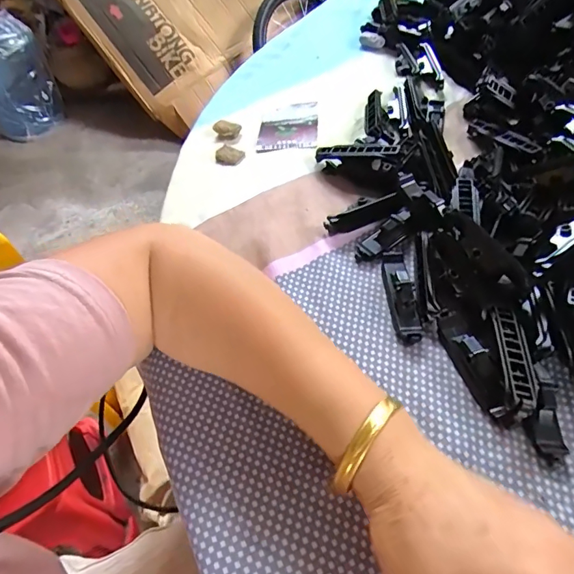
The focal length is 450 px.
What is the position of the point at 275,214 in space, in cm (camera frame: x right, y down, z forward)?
(-1.0, -6.2, 38.5)

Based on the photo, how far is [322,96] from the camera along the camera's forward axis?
0.508m

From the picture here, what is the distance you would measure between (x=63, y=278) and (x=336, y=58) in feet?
1.623

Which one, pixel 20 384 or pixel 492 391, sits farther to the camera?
pixel 492 391

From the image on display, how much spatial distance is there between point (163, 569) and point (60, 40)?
246.8cm

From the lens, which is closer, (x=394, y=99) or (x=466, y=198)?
(x=466, y=198)

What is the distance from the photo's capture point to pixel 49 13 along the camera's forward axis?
227.7cm

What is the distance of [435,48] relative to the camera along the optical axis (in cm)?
53.2

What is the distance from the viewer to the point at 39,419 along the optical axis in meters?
0.217

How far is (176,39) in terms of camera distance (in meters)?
1.805

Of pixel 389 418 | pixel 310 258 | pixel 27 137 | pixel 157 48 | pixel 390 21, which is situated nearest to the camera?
pixel 389 418

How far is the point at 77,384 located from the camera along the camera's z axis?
0.231 m

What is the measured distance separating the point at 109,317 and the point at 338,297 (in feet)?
0.543

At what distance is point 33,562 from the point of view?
0.245 metres

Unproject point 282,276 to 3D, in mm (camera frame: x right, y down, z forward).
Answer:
(-3, -8, 349)

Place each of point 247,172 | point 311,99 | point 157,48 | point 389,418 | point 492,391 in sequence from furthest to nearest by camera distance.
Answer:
point 157,48
point 311,99
point 247,172
point 492,391
point 389,418

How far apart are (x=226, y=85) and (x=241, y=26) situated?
1.806 metres

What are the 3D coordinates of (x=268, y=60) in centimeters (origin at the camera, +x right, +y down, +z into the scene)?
(-2.4, -29.2, 57.5)

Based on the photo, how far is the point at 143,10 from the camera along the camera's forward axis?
1854mm

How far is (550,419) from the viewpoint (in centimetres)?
27.7

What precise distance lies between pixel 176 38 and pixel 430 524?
201.9 centimetres

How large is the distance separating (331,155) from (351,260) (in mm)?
116

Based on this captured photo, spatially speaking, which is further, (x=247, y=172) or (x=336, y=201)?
(x=247, y=172)
